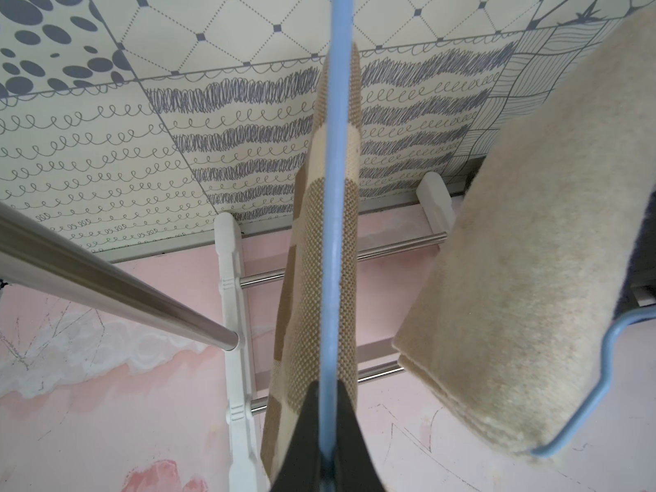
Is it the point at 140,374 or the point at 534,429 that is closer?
the point at 534,429

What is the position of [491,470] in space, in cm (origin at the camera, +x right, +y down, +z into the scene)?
(21.1, 27.0, 36.1)

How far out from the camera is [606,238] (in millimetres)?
159

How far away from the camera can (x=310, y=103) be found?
1.048ft

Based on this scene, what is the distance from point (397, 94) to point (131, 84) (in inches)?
11.14

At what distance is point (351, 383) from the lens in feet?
0.343

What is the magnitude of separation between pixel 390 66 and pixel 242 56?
15.7 cm

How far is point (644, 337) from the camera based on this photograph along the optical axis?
17.00 inches

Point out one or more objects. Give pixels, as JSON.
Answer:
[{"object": "brown checked scarf", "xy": [312, 277]}]

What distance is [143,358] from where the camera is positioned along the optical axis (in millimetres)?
403

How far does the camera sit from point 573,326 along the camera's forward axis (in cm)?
15.9

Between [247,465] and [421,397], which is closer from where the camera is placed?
[247,465]

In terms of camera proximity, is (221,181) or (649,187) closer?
(649,187)

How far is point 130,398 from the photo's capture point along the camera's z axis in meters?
0.382

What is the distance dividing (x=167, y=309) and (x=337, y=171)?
0.188 meters

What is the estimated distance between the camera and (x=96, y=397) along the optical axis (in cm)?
38.2

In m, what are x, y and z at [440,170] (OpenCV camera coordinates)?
(0.205, -0.130, 0.503)

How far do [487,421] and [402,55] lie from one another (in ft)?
1.042
